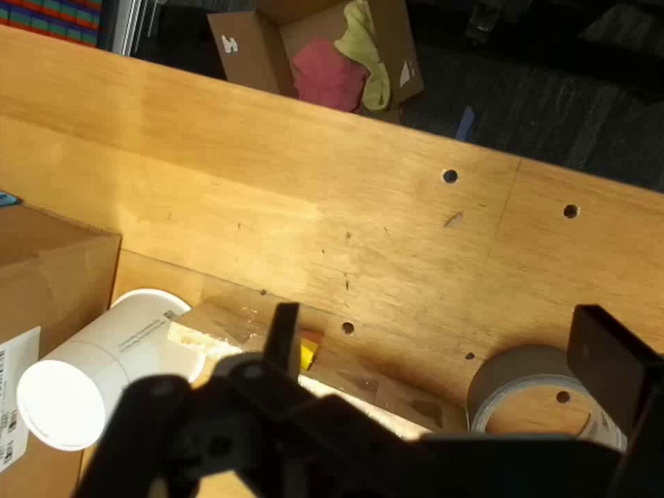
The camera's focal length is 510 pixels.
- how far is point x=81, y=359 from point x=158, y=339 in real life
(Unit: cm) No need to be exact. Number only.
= 5
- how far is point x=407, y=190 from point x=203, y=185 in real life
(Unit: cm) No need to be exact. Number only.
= 15
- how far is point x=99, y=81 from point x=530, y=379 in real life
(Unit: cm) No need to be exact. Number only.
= 36
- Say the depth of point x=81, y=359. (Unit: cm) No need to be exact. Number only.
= 31
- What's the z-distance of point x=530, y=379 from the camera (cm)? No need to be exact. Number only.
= 31
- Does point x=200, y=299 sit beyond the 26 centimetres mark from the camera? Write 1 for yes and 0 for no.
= 1
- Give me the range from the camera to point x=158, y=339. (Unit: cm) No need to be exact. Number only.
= 35
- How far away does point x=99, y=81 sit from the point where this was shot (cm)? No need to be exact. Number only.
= 38
